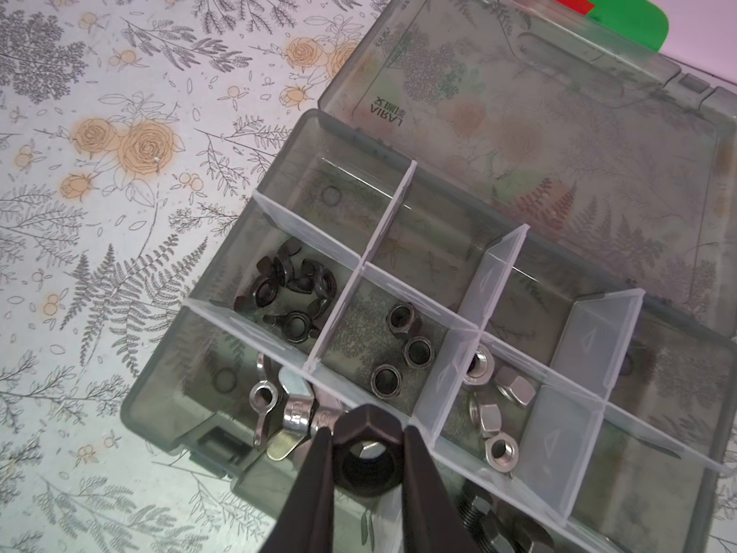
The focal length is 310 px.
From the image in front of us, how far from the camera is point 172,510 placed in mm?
200

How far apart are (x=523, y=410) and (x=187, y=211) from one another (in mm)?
274

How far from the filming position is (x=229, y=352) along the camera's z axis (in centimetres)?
21.4

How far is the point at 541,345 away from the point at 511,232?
0.087 metres

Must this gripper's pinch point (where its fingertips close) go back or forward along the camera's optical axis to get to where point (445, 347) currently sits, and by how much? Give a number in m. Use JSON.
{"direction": "forward", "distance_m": 0.111}

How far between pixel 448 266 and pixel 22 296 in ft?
0.984

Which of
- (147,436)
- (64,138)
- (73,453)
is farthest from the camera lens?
(64,138)

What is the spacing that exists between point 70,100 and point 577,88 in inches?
16.12

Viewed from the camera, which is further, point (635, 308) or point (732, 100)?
point (732, 100)

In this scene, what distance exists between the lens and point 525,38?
26.3 centimetres

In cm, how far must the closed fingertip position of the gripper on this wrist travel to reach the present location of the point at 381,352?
12.2

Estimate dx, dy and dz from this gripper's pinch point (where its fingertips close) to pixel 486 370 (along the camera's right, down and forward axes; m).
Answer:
(0.073, 0.006, 0.097)

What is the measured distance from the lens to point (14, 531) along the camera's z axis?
194 mm

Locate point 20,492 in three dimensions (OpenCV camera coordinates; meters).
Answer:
(-0.218, 0.127, 0.198)

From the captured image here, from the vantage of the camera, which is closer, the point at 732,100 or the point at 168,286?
the point at 168,286

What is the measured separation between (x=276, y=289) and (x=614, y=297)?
0.215m

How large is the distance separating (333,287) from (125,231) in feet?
0.516

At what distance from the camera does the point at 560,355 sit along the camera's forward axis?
0.702ft

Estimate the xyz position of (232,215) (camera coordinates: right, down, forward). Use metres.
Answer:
(-0.101, -0.043, 0.230)

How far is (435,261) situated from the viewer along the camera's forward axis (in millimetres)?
228

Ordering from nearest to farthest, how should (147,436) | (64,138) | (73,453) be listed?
(147,436)
(73,453)
(64,138)

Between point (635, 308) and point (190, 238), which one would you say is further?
point (190, 238)

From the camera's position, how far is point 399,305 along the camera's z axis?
0.208 m

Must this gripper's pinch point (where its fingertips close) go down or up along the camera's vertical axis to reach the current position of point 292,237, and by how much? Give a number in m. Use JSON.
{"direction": "up", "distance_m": 0.075}

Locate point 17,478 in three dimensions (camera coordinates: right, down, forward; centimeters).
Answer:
(-22.1, 11.9, 19.9)

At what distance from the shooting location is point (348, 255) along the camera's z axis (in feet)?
0.592

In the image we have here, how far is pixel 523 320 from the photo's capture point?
225mm
